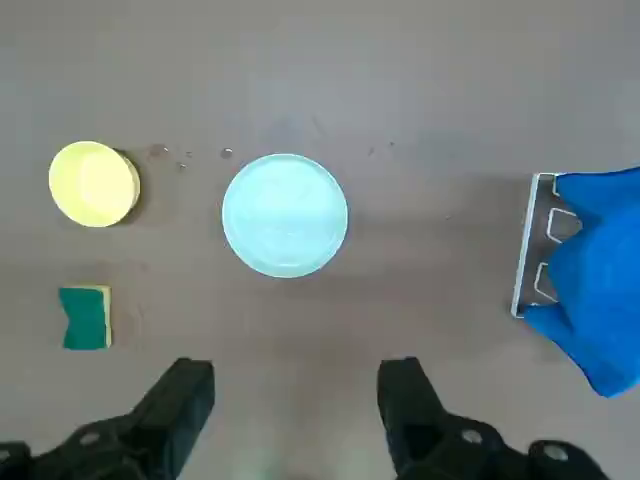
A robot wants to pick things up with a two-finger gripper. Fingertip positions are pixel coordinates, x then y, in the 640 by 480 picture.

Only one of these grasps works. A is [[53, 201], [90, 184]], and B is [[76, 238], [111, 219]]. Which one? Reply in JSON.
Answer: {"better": "A", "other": "finger_hits_object"}

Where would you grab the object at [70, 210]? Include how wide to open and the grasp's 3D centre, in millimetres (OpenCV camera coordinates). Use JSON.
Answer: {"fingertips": [[47, 179], [88, 180]], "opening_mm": 60, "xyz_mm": [-369, -93, 555]}

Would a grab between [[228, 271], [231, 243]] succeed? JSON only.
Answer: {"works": false, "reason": "finger_hits_object"}

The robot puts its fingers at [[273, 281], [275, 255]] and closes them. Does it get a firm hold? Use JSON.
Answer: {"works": true}

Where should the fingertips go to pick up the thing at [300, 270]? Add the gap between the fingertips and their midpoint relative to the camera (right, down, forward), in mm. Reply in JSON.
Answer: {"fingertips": [[286, 145], [287, 174]], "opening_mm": 41, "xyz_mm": [-52, -122, 562]}

